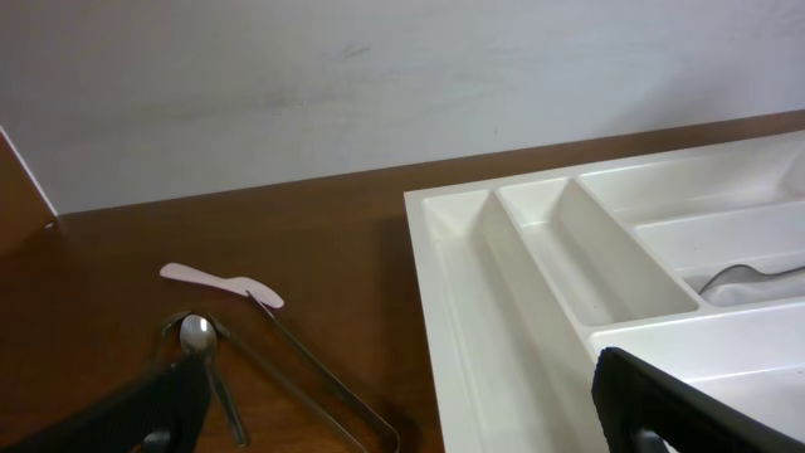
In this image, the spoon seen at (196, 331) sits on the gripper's left.
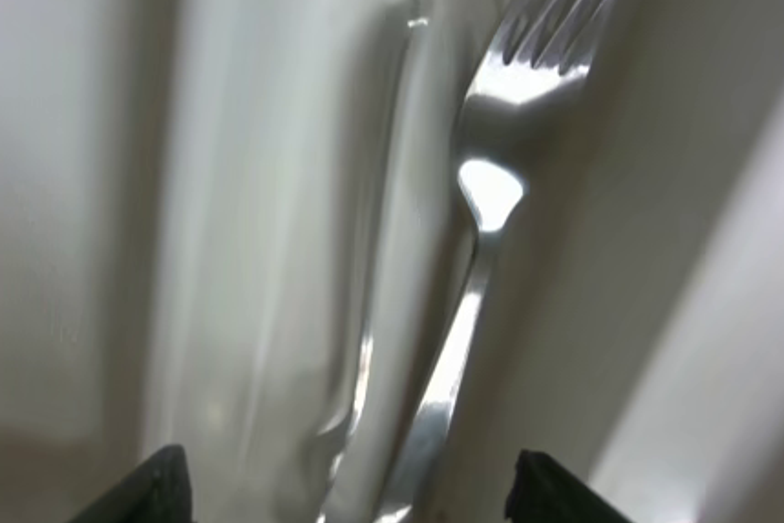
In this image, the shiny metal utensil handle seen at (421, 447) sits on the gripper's right.
